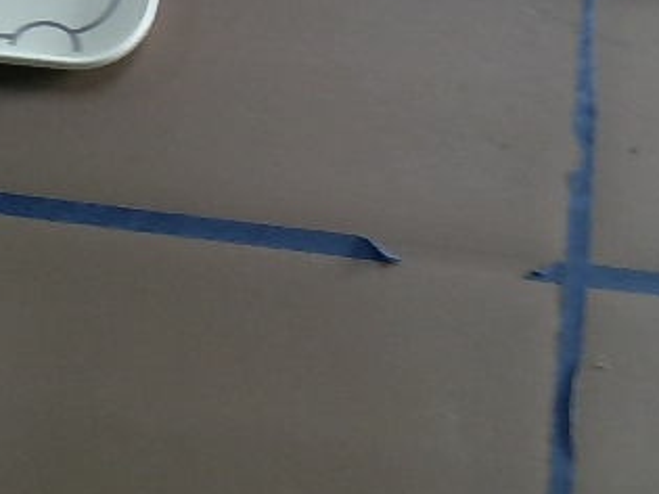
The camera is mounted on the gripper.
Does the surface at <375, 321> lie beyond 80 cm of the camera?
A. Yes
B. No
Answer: B
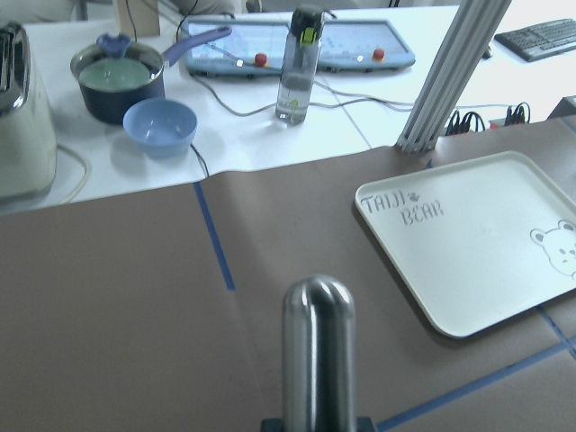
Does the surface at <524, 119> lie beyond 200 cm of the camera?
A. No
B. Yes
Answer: A
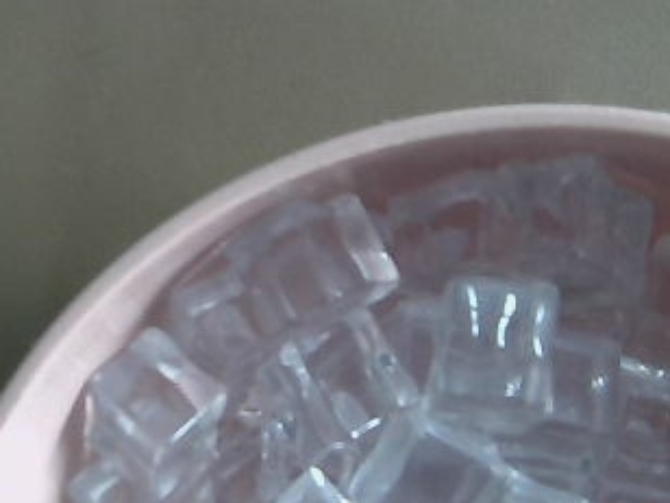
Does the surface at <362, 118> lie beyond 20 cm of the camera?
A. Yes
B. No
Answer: A
